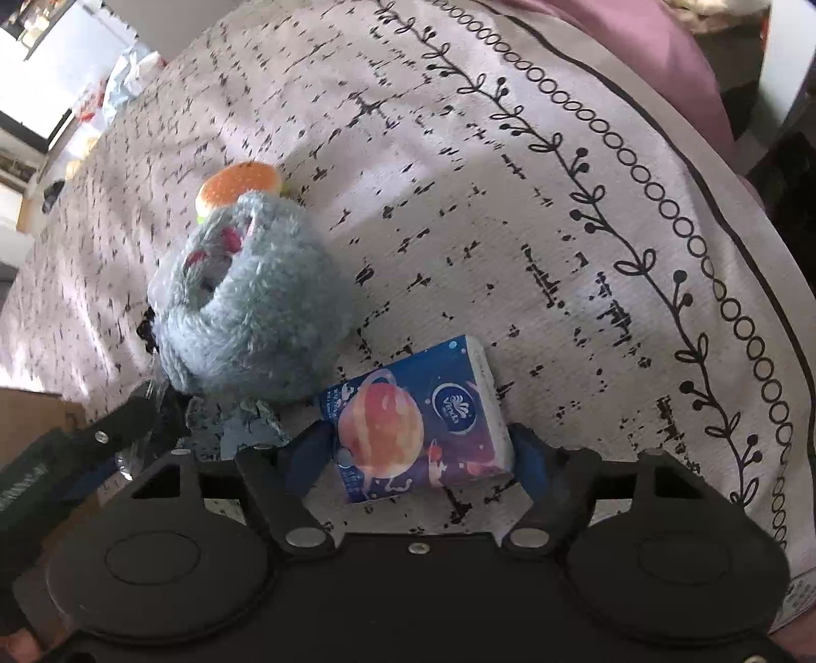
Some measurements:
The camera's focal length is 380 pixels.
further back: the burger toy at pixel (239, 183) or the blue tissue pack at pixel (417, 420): burger toy
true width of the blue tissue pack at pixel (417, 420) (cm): 5.6
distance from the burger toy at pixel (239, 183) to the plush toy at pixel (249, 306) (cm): 10.6
